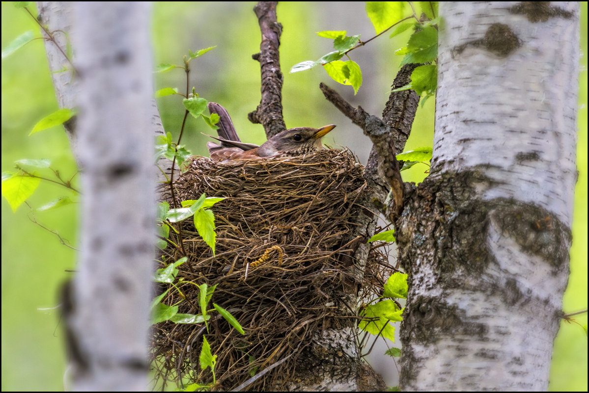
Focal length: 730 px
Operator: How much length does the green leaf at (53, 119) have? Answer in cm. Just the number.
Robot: 4.5
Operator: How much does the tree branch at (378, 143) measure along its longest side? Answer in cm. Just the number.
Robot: 13.6
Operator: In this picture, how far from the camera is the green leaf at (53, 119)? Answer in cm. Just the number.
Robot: 61.6
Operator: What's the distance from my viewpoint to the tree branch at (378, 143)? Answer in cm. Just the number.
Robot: 66.2
